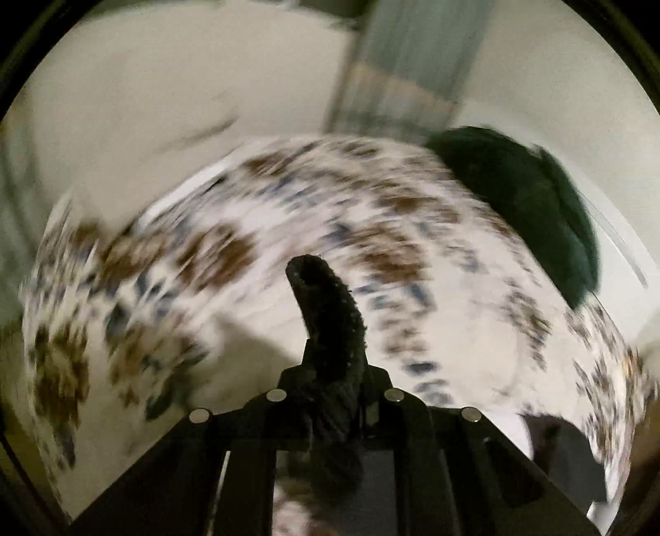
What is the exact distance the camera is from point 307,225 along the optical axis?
0.537 metres

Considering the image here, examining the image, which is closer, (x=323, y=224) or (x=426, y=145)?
(x=323, y=224)

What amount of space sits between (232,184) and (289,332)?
0.428 m

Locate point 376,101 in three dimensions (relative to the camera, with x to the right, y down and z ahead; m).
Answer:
(0.213, -0.979, 1.099)

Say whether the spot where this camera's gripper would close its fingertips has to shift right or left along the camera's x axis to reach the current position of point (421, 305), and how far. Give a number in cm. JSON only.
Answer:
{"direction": "right", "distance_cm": 16.7}

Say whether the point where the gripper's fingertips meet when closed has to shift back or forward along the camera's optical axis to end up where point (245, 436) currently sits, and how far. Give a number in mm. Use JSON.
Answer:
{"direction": "back", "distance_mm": 74}

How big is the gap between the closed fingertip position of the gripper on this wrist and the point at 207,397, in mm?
240

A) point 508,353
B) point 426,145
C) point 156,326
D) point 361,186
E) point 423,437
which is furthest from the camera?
point 426,145

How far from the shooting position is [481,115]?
4.220ft

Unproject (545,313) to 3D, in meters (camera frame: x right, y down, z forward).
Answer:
(0.685, 0.105, 0.613)

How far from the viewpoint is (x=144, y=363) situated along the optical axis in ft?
0.847

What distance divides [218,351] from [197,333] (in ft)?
0.139

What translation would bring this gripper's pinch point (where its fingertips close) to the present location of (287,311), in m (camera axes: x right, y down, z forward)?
(-0.077, 0.011, 0.253)

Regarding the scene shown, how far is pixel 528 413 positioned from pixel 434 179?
99.9cm

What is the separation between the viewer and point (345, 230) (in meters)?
0.561

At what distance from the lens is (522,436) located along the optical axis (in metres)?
0.325

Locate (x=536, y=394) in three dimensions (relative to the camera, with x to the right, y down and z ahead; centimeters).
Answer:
(45.9, 25.9, 39.9)

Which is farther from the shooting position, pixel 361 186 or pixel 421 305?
pixel 361 186

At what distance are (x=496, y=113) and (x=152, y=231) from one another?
1987mm

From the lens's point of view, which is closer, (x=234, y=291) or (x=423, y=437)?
(x=423, y=437)

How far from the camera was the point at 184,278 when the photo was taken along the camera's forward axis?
1.194 feet

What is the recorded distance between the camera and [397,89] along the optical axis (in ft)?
3.560

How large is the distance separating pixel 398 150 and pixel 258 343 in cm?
121.1

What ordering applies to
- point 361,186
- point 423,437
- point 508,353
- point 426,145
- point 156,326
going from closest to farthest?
point 423,437 < point 156,326 < point 508,353 < point 361,186 < point 426,145

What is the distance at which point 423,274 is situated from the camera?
0.538m

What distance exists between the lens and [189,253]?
399mm

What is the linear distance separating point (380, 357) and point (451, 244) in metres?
0.449
